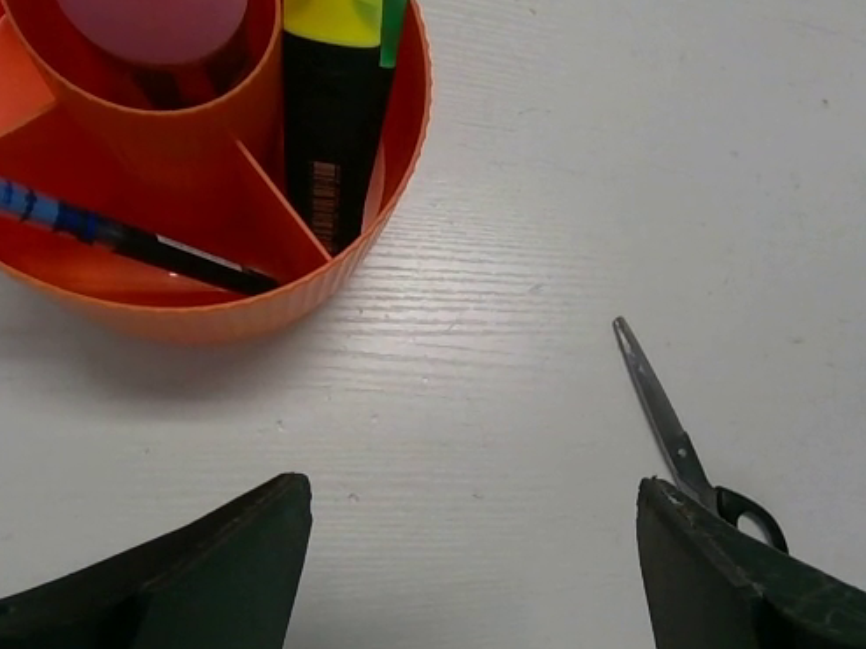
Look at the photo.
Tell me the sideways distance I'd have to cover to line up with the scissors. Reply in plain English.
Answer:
4.6 inches right, roughly.
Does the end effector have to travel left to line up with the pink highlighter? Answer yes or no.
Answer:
Yes.
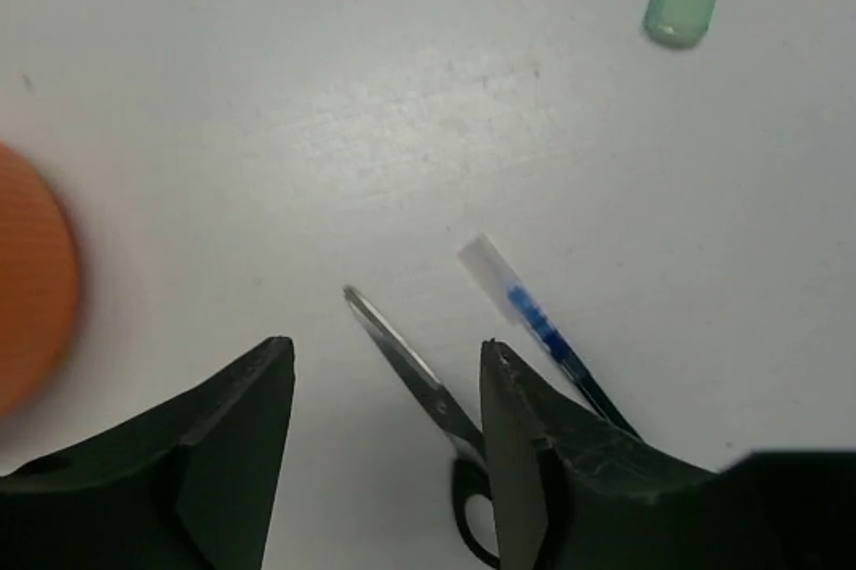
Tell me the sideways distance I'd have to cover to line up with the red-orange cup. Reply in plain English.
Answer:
5.8 inches left, roughly.
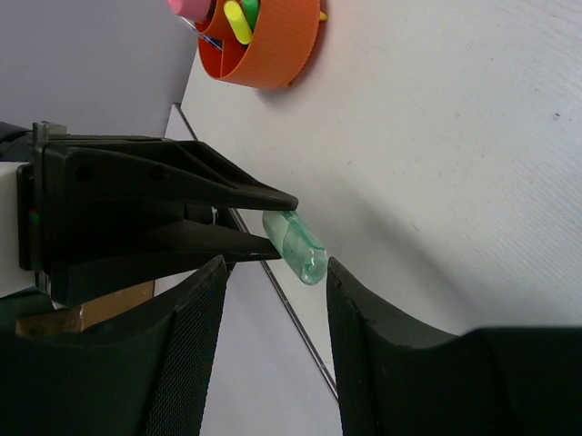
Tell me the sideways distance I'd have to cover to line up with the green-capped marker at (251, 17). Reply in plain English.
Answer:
1.4 inches left, roughly.
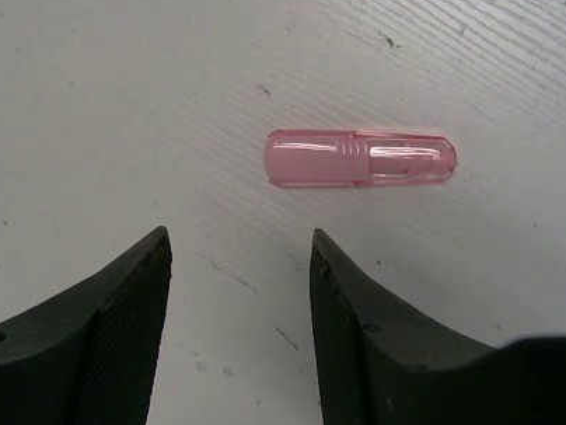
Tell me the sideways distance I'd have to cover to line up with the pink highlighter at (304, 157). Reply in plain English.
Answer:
1.0 inches right, roughly.
